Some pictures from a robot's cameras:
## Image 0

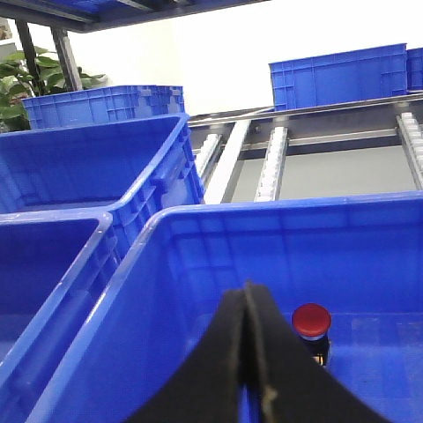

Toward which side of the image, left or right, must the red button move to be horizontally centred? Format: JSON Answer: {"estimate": "left"}
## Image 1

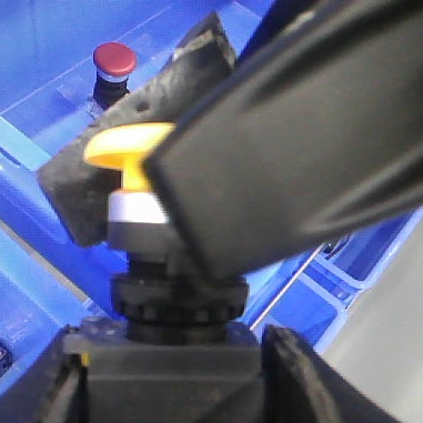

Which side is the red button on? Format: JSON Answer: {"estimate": "left"}
